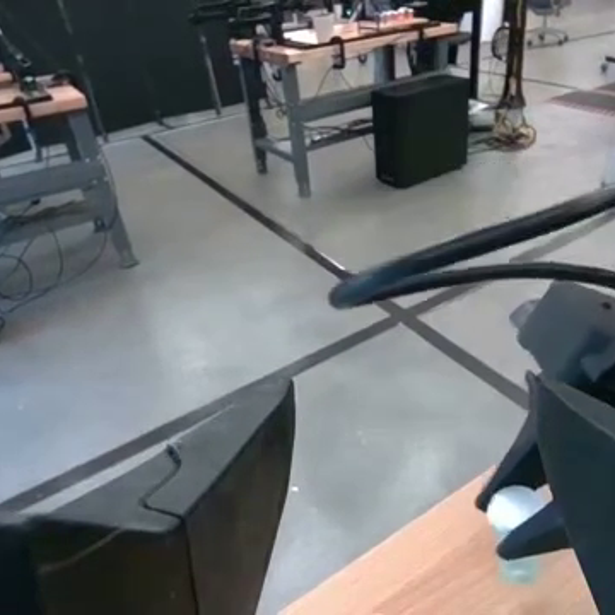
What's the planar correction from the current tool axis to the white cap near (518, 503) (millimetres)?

right by 62, then down by 132

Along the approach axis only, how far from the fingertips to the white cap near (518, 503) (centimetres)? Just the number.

13.5

